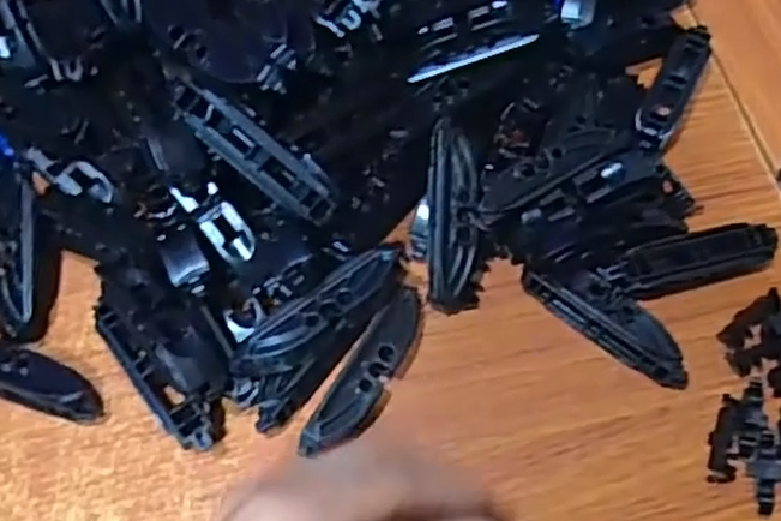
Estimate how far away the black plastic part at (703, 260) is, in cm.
37.1
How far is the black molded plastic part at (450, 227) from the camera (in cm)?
36.4
